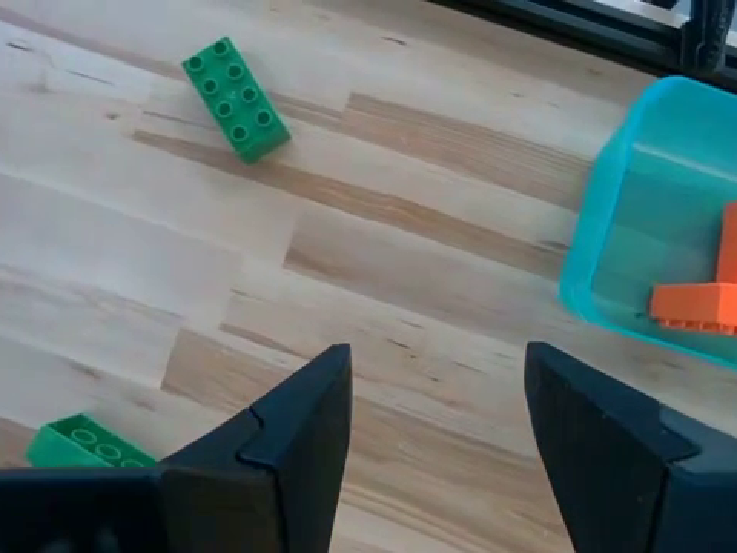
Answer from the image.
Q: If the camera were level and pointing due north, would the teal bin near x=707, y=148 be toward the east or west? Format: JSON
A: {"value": "east"}
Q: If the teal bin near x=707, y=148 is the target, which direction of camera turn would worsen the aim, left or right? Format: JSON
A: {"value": "left"}
